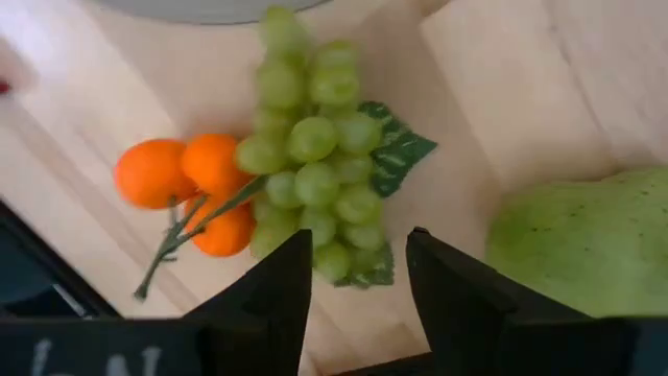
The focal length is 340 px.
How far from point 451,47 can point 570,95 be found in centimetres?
5.7

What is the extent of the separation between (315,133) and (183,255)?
0.595 ft

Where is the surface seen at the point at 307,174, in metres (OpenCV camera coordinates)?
(-0.010, -0.005, 0.141)

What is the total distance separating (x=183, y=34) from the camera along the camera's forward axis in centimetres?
18.0

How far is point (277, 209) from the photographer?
0.160 metres

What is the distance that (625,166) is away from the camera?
0.156 meters

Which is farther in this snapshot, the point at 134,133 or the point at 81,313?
the point at 81,313

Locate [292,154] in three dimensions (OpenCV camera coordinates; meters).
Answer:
(-0.017, -0.014, 0.143)

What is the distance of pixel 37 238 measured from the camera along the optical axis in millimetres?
294

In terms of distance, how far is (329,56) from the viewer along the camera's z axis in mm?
143

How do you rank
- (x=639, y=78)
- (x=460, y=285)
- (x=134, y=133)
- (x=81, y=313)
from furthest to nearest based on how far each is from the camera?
(x=81, y=313), (x=134, y=133), (x=639, y=78), (x=460, y=285)

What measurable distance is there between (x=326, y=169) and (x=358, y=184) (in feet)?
0.065

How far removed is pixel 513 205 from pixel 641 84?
2.82 inches

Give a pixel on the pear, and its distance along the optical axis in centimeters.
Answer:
(585, 245), 13.4 centimeters

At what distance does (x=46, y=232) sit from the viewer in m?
0.289

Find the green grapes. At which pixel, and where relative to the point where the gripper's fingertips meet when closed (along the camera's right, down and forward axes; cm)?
[312, 157], offset (-1.9, -3.0, 3.0)

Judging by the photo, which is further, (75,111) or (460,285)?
(75,111)

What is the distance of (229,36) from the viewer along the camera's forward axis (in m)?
0.174

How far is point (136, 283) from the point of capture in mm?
293

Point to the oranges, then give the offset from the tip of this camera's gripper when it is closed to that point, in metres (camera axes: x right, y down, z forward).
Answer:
(188, 179), offset (-0.089, -0.022, 0.074)
